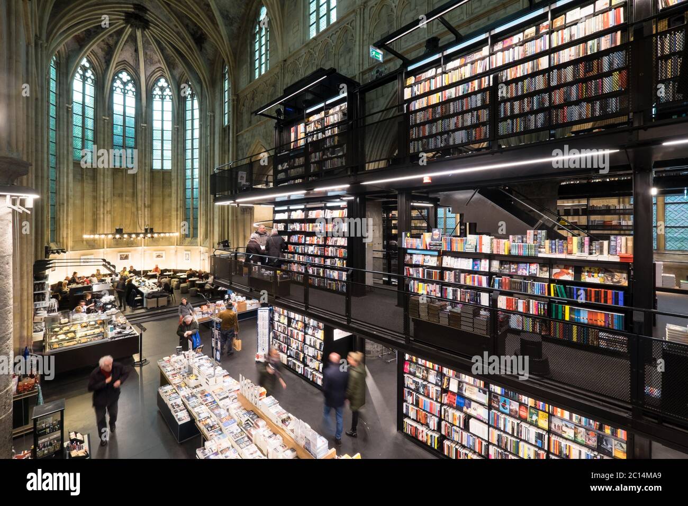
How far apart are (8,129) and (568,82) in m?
6.42

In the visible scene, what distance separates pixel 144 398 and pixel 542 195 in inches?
382

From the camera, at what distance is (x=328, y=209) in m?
8.31

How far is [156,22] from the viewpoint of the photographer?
56.1 feet

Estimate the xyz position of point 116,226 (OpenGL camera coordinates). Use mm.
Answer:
(-15435, 1811, -19547)

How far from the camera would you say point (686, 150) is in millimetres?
2971

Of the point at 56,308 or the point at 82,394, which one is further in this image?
the point at 56,308

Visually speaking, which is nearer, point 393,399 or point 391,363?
point 393,399

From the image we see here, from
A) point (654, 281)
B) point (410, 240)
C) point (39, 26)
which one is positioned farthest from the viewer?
point (39, 26)

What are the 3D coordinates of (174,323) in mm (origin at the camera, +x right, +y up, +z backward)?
(-7143, -2984, -12188)

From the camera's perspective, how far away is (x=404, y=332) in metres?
4.36

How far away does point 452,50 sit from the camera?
5312 mm

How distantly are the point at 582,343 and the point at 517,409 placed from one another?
159cm

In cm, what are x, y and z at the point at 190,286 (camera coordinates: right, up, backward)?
(-884, -190, -1659)

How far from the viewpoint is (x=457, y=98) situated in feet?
12.9

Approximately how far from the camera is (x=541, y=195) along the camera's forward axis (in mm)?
5457

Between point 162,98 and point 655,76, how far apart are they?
2675cm

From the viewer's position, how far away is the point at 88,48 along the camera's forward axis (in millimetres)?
17359

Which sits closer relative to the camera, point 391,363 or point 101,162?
point 391,363

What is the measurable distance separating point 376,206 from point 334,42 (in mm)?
6425

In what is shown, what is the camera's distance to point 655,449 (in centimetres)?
446

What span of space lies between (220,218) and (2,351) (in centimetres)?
1506

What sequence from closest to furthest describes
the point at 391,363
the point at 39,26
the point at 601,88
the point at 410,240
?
the point at 601,88, the point at 410,240, the point at 391,363, the point at 39,26
